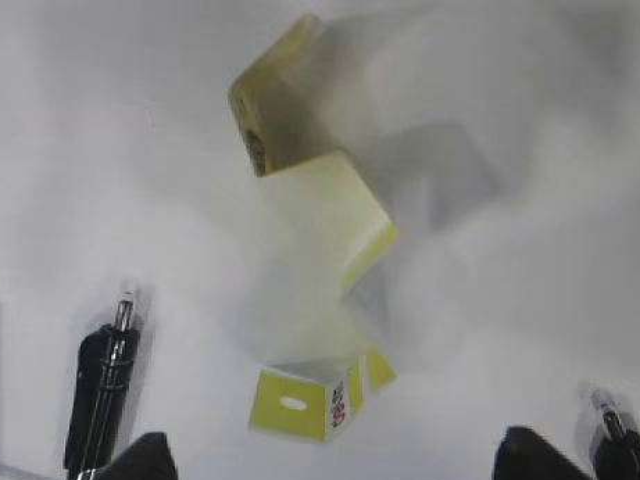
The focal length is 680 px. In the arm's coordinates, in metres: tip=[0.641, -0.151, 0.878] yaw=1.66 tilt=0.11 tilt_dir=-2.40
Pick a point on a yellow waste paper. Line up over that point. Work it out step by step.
Yellow waste paper: pixel (313, 278)
Going straight down, the gripper lands at: (342, 298)
Error right in the picture ≈ -0.009 m
Error up in the picture ≈ 0.006 m
Picture right, in the arm's axes = (cos(yaw), sin(yaw)) = (cos(1.66), sin(1.66)) = (-0.089, 0.996)
Picture up, in the arm's axes = (-sin(yaw), cos(yaw)) = (-0.996, -0.089)
Move = error right · picture right + error up · picture up = -0.009 · (-0.089, 0.996) + 0.006 · (-0.996, -0.089) = (-0.005, -0.009) m
New position = tip + move = (0.641, -0.151) + (-0.005, -0.009) = (0.636, -0.160) m
Distance to move = √((-0.005)² + (-0.009)²) = 0.010 m
Lined up before the move (within 0.02 m)? 0.010 < 0.02, so yes
